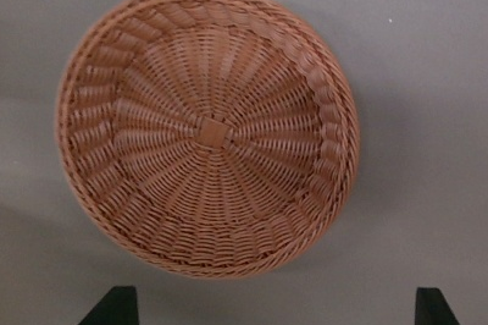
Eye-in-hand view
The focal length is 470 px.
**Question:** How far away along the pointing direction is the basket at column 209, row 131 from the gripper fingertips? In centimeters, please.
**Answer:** ~33.7 cm

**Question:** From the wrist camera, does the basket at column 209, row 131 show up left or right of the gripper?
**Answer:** left

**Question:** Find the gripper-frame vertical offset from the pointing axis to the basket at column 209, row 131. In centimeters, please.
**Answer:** up: 0.9 cm

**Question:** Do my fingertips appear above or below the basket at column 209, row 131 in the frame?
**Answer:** below

